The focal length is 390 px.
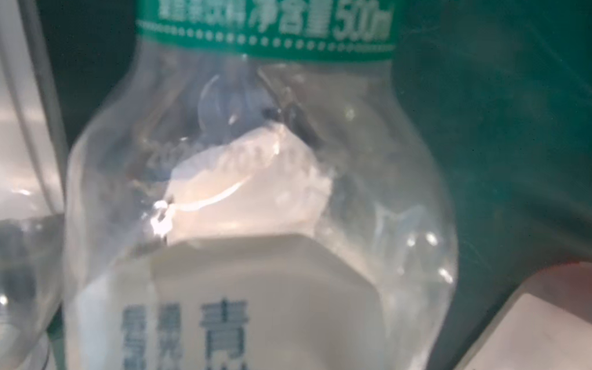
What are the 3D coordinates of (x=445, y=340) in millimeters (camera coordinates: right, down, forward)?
(50, 49, 152)

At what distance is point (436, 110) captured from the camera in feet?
0.369

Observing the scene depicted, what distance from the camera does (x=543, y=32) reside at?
0.110m

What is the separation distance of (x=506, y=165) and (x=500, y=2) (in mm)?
44

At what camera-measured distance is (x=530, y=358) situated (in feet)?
0.453

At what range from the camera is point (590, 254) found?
148 millimetres

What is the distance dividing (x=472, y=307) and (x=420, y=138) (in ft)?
0.212

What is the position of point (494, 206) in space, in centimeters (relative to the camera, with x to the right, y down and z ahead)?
(5.8, 0.5, 13.1)

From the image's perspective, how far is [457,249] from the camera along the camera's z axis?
13.4 centimetres

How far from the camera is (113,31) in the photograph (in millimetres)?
82

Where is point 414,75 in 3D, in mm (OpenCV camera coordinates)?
(30, -27, 106)

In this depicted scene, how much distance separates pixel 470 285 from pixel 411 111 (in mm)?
64

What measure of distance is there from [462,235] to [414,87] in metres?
0.049

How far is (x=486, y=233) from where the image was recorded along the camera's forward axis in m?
0.135

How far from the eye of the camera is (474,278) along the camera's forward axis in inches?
5.58

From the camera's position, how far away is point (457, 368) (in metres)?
0.157
